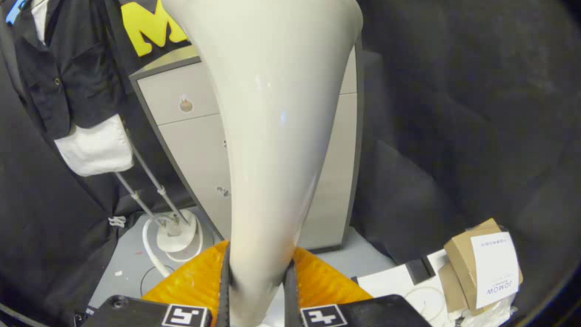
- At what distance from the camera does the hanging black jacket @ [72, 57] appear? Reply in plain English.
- 14.4 in or so.
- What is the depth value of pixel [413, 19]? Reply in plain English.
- Pixel [413, 19] sits about 18.4 in away.
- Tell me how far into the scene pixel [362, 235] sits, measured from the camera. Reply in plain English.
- About 45.0 in.
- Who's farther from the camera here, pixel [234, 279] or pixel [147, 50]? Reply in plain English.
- Looks like pixel [147, 50].
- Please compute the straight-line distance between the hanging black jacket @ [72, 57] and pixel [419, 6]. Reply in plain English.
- I'd say 37.4 in.
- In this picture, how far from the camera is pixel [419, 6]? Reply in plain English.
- It's about 16.3 in away.
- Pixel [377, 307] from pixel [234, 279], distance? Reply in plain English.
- Approximately 2.9 in.
